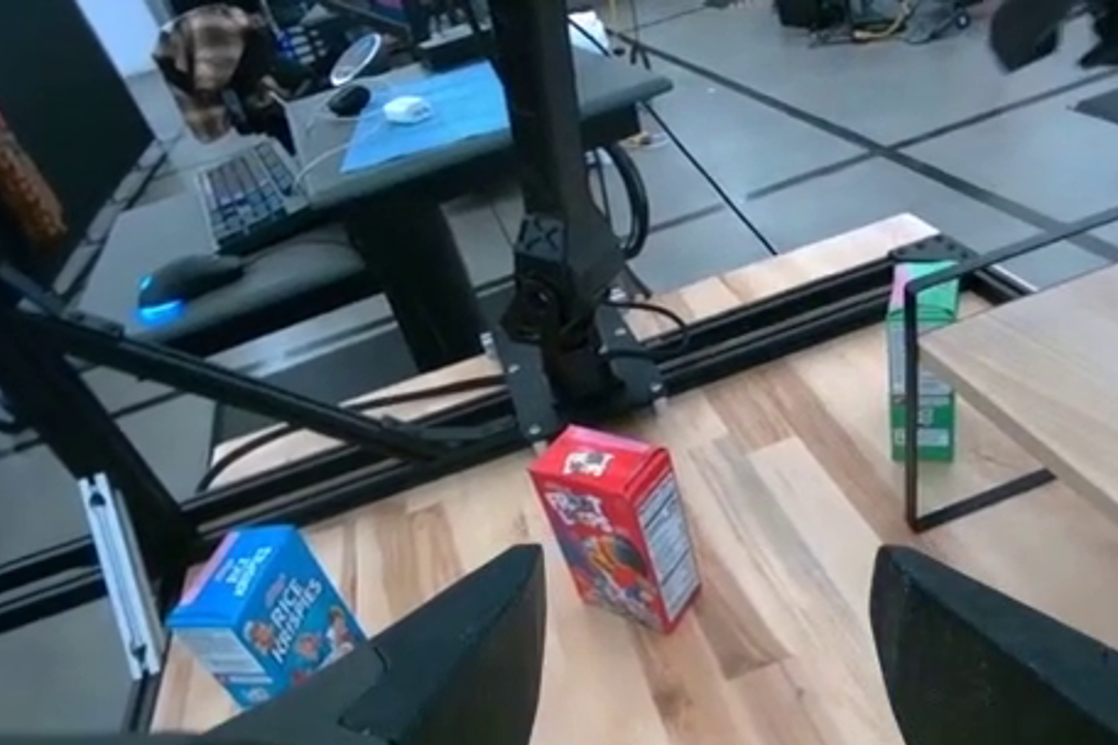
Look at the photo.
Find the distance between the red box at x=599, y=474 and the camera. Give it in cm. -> 44.4
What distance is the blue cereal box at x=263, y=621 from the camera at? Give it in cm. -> 44.0
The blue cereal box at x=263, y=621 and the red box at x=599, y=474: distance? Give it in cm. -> 20.5
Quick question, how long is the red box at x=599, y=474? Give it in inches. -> 5.4
